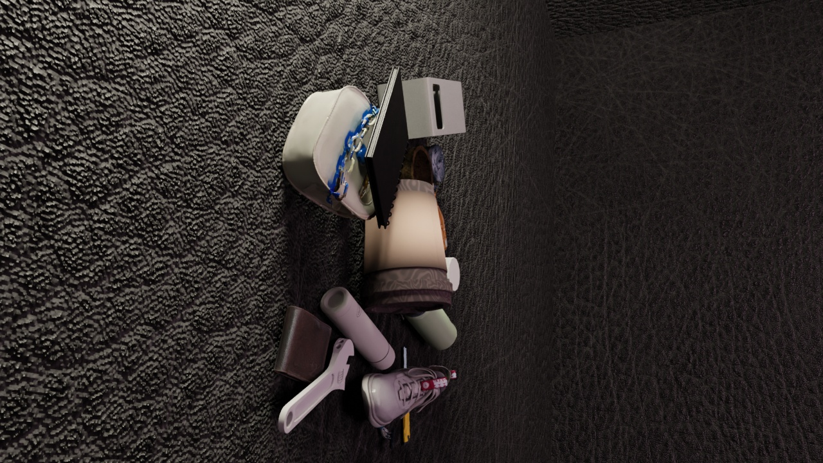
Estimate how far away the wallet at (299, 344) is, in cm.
89.8
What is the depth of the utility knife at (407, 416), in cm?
125.2
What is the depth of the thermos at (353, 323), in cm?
104.0
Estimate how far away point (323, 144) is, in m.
0.90
